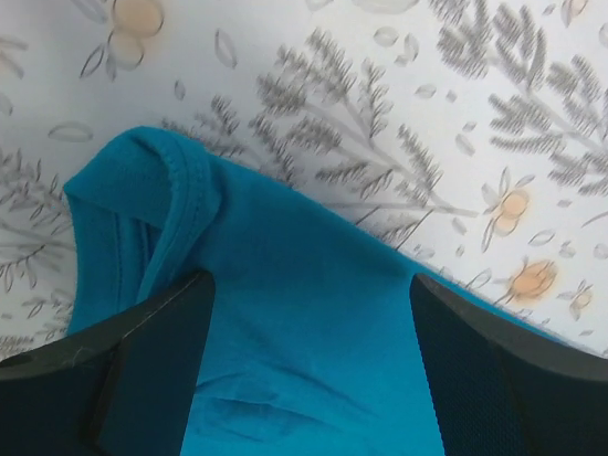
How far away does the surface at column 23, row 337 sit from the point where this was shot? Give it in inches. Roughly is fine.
6 in
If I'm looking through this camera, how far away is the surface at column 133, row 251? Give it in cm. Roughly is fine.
14 cm
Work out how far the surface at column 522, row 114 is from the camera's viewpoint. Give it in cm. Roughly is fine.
14 cm
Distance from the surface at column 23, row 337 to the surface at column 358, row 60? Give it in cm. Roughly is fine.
15 cm
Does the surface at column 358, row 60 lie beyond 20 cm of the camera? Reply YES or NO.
NO
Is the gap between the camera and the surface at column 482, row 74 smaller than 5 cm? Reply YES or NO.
NO
